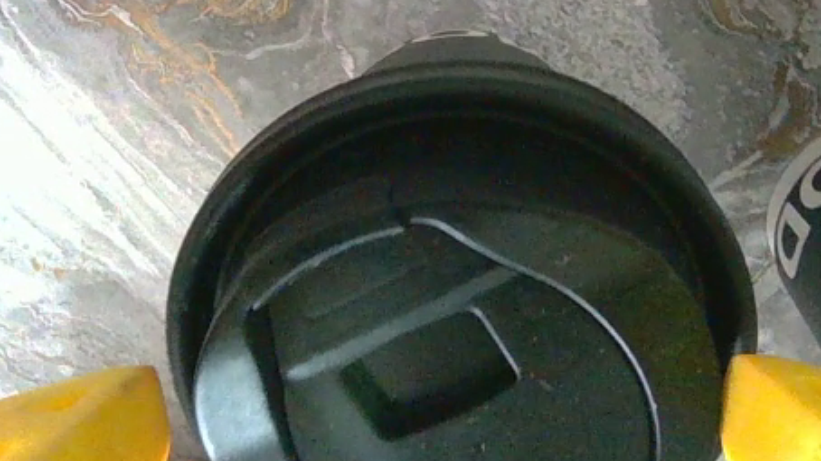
[request] whats the distance to the black lidded coffee cup at (451,290) from the gripper fingers
[reply] 0.7 inches.
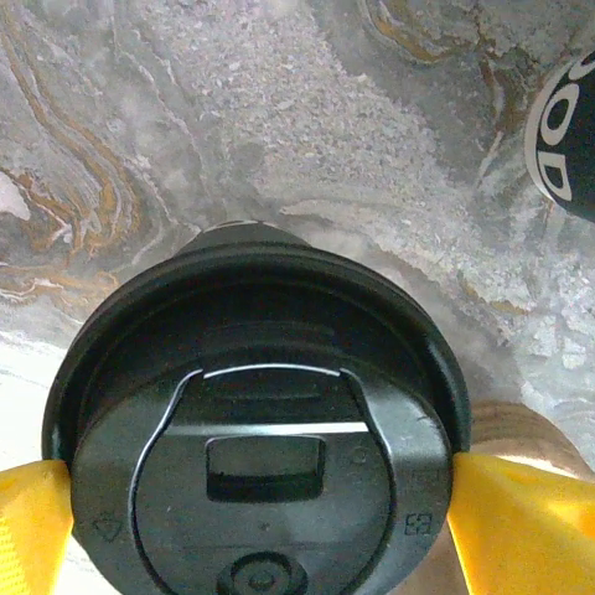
[request] whats the distance to the black-lidded coffee cup at (258,372) from the gripper fingers
[reply] 1.1 inches.
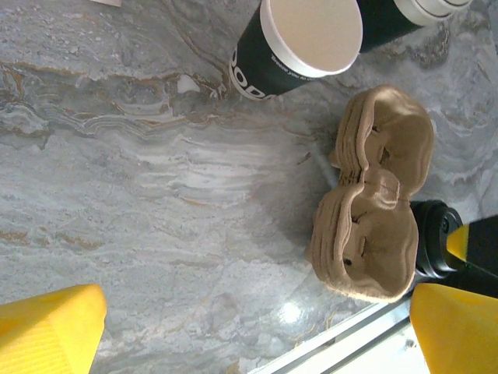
[request] whats the distance to the dark paper coffee cup from the gripper fingers
[reply] 7.4 inches.
